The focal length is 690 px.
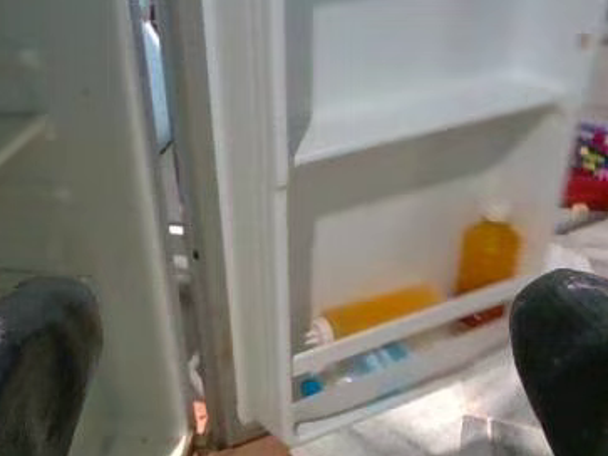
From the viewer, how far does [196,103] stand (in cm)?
61.1

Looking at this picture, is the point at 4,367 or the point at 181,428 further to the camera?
the point at 181,428

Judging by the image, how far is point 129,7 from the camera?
1.804 ft

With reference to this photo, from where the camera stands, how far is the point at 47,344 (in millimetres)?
78

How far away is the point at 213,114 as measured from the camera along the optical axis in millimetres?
620

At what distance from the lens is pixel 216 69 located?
1.975ft

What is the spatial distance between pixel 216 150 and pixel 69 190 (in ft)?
0.475

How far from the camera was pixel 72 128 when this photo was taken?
0.604m

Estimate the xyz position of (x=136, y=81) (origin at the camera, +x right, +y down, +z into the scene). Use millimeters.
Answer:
(-142, -124, 581)

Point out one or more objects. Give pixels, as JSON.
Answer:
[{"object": "flat orange pack", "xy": [377, 312]}, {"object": "upright orange bottle", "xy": [486, 250]}]

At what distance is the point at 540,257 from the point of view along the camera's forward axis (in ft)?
3.107

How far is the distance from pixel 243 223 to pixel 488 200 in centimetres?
42.8

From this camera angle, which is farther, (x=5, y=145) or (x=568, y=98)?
(x=568, y=98)

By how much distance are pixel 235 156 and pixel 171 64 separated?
0.105 m

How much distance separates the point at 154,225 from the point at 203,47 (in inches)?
6.77

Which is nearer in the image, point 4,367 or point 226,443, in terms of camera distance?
point 4,367

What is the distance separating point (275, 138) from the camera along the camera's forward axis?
621mm

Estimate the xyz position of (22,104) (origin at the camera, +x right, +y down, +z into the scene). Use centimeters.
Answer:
(-24.8, -10.9, 59.7)
